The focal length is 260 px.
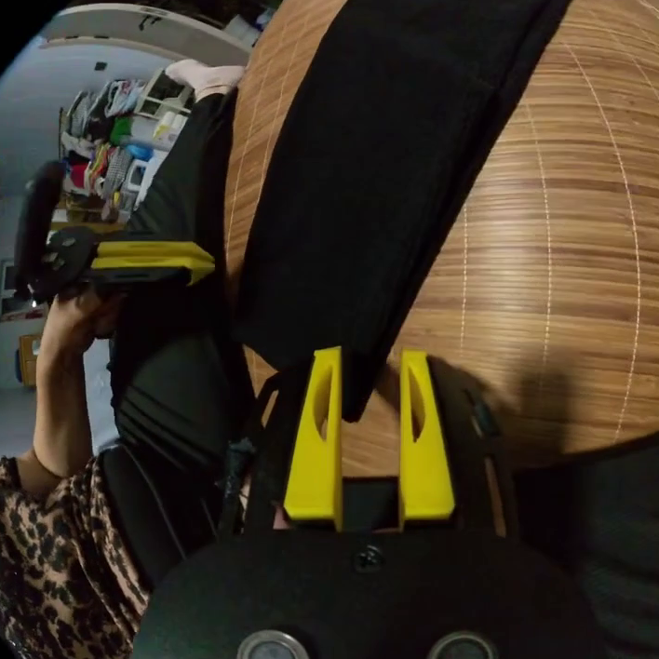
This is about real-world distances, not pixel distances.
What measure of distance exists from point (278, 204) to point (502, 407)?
0.32 m

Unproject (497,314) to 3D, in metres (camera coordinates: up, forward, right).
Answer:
(0.014, 0.160, 0.117)

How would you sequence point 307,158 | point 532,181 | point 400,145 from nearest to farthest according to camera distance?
point 532,181, point 400,145, point 307,158

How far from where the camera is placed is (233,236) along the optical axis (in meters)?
0.40

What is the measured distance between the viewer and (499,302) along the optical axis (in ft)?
0.52

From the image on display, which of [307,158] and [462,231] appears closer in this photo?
[462,231]

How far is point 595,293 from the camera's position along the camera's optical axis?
113 mm

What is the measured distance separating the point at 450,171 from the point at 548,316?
0.13 metres

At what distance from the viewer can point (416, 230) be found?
0.19 meters

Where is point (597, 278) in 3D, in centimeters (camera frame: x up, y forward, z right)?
(4.2, 11.1, 17.1)

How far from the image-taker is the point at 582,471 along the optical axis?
0.10 metres

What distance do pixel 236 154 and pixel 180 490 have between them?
0.52 meters

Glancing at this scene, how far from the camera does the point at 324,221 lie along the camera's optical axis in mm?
254

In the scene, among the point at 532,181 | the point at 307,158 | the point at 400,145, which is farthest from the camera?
the point at 307,158

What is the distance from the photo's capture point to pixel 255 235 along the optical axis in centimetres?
33.7

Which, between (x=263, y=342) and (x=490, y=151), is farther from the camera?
(x=263, y=342)

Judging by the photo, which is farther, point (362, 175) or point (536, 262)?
point (362, 175)

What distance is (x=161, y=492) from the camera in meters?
0.20

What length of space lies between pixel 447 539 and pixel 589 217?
210 millimetres

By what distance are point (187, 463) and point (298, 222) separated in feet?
0.99

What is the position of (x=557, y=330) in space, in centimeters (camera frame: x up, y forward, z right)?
(0.4, 13.1, 15.0)

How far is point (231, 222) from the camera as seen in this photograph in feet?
1.33

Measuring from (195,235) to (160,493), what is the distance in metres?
0.35
